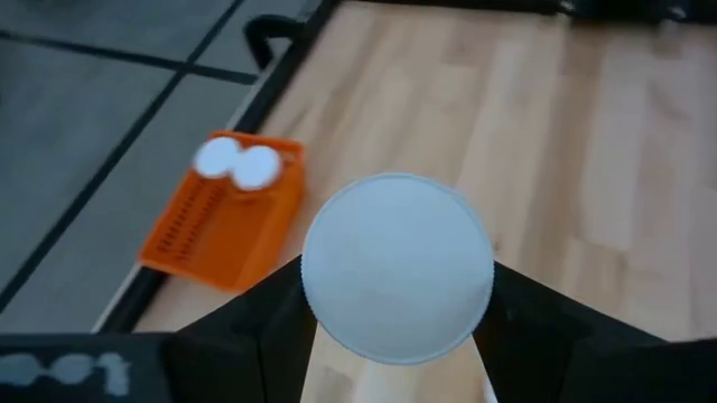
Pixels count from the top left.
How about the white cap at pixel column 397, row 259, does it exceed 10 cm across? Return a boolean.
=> False
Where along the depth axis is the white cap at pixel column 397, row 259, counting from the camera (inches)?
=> 3.2
